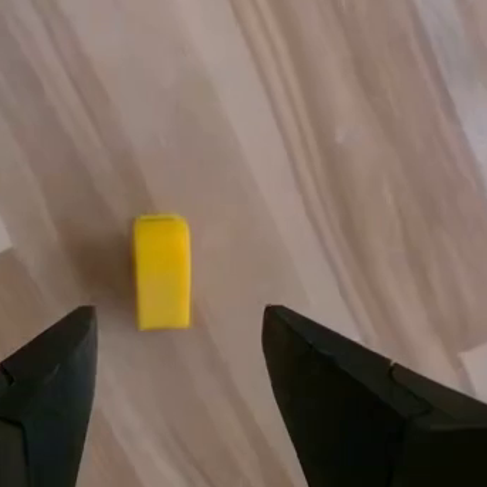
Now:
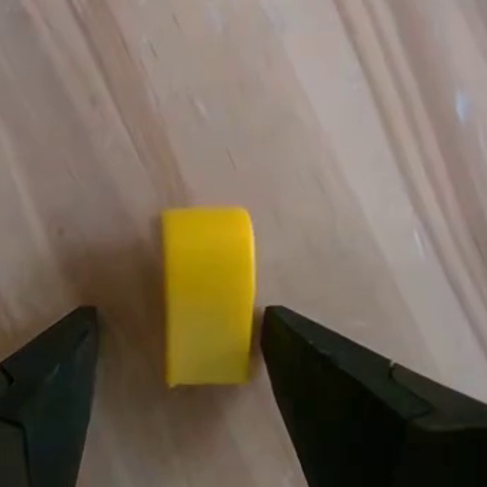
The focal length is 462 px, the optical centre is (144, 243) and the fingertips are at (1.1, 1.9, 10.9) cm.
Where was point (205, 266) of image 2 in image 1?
[159, 261]
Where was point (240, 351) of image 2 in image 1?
[185, 309]
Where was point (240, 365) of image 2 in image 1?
[186, 317]
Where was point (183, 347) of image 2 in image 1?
[148, 309]
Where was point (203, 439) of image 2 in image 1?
[163, 358]
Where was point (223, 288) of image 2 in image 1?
[172, 275]
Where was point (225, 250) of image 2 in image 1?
[171, 251]
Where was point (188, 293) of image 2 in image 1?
[149, 278]
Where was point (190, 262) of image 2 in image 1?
[150, 258]
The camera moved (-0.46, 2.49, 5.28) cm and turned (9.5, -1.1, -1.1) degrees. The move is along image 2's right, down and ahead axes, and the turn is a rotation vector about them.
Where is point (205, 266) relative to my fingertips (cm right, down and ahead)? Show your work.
Same point in image 1: (159, 261)
Lens distortion: small
Corrected for the turn = (159, 261) rotated by (-9.5, 1.1, 1.1) degrees = (167, 339)
Disparity in y = 339 - 266 = 73 px
Pixels from centre = 339 - 243 = 96 px
Depth = (focal length · move down - pixels from centre · move ahead) / disparity = (462 · 2.49 - 96 · 5.28) / 73 = (1150.38 - 506.88) / 73 = 643.5 / 73 = 8.8 cm
Right of the camera = (x - centre x) · depth / focal length = (205 - 144) · 8.8 / 462 = 1.2 cm
Down from the camera = (y - centre y) · depth / focal length = (266 - 243) · 8.8 / 462 = 0.4 cm
Offset = (right, down, depth) - fingertips = (1.2, 0.4, 8.8) - (1.1, 1.9, 10.9) = (0.1, -1.5, -2.1) cm
Between the fingers? no
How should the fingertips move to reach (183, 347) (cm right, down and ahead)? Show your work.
Same point in image 1: (148, 309)
Lens distortion: small
Corrected for the turn = (148, 309) rotated by (-9.5, 1.1, 1.1) degrees = (155, 390)
Disparity in y = 390 - 347 = 43 px
Pixels from centre = 390 - 243 = 147 px
Depth = (focal length · move down - pixels from centre · move ahead) / disparity = (462 · 2.49 - 147 · 5.28) / 43 = (1150.38 - 776.16) / 43 = 374.22 / 43 = 8.7 cm
Right of the camera = (x - centre x) · depth / focal length = (183 - 144) · 8.7 / 462 = 0.7 cm
Down from the camera = (y - centre y) · depth / focal length = (347 - 243) · 8.7 / 462 = 2.0 cm
Offset = (right, down, depth) - fingertips = (0.7, 2.0, 8.7) - (1.1, 1.9, 10.9) = (-0.4, 0.1, -2.2) cm
Between the fingers? yes
